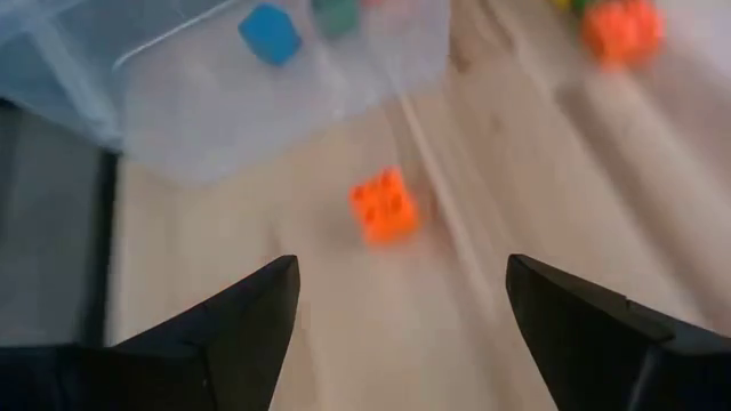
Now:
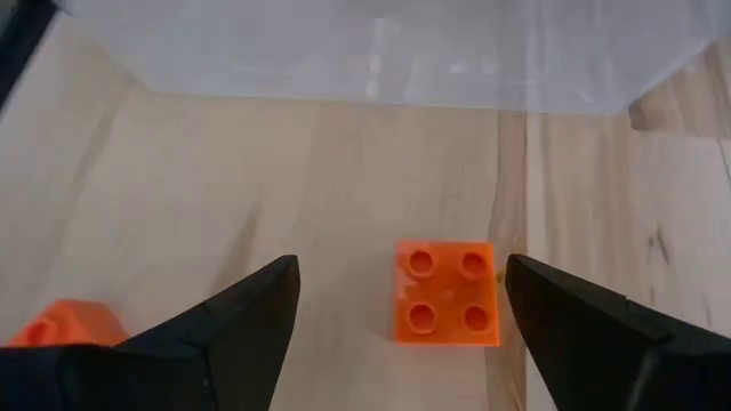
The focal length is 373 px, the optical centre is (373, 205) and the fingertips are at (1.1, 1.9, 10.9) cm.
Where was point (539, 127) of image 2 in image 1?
[407, 98]
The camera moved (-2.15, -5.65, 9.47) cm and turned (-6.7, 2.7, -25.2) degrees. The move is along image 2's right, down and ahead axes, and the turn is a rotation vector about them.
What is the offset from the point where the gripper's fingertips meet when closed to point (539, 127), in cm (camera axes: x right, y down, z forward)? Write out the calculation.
Match in image 1: (407, 98)
Lens distortion: small
Corrected for the turn = (407, 98) rotated by (6.7, -2.7, 25.2) degrees = (444, 73)
Parallax in x = 444 - 539 = -95 px
Pixels from centre = 444 - 373 = 71 px
Depth = (focal length × move right - pixels from centre × move ahead) / parallax = (373 × (-2.15) - 71 × 9.47) / (-95) = (-801.95 - 672.37) / (-95) = -1474.32 / (-95) = 15.5 cm
Right of the camera = (x - centre x) × depth / focal length = (539 - 373) × 15.5 / 373 = 6.9 cm
Down from the camera = (y - centre y) × depth / focal length = (127 - 205) × 15.5 / 373 = -3.2 cm
From the fingertips = (right, down, depth) - fingertips = (6.9, -3.2, 15.5) - (1.1, 1.9, 10.9) = (5.8, -5.1, 4.6) cm
Between the fingers? no
